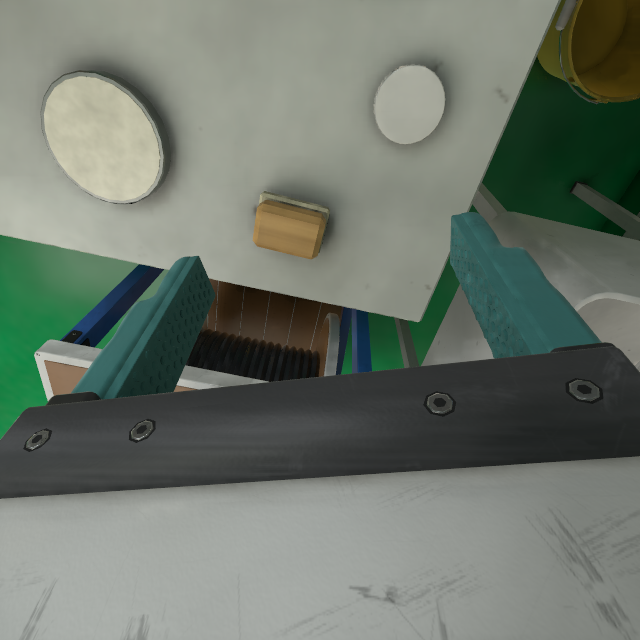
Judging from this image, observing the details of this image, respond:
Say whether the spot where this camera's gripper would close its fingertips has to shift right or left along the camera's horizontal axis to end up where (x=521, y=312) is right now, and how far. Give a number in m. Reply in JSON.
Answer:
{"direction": "right", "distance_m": 0.047}

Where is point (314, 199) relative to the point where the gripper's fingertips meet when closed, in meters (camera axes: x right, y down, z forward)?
(-0.007, -0.096, 0.228)

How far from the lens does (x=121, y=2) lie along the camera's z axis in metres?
0.302

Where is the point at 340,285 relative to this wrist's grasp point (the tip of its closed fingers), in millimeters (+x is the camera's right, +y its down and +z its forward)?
(22, -15, 281)

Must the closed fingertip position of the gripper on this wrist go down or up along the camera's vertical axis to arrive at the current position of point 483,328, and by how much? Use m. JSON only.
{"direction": "down", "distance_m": 0.027}

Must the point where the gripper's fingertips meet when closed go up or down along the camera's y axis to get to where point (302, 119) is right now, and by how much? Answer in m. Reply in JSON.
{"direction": "up", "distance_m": 0.155}

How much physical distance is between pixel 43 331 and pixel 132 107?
65.25 inches

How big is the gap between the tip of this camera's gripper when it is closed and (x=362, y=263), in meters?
0.270

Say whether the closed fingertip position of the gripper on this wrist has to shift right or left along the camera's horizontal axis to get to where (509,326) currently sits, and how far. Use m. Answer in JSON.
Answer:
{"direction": "right", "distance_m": 0.044}

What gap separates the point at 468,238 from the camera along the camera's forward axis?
0.122 metres

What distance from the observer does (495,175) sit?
1151 mm

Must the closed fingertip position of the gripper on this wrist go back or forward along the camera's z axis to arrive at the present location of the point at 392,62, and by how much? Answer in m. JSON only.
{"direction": "forward", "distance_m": 0.161}

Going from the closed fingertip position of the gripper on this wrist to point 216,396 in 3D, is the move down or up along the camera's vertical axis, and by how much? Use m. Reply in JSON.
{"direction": "down", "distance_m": 0.038}

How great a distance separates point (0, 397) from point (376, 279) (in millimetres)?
2232

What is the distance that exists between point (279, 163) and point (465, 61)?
17.6 cm

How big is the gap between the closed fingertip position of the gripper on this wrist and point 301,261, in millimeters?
271

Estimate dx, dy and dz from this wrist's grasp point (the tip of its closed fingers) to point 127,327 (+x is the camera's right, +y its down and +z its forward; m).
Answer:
(-0.061, 0.027, -0.033)

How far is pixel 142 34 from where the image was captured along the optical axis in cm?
31.2

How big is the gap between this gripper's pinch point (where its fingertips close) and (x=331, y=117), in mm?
243

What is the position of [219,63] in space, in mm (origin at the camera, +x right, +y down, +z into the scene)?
(-85, -216, 320)
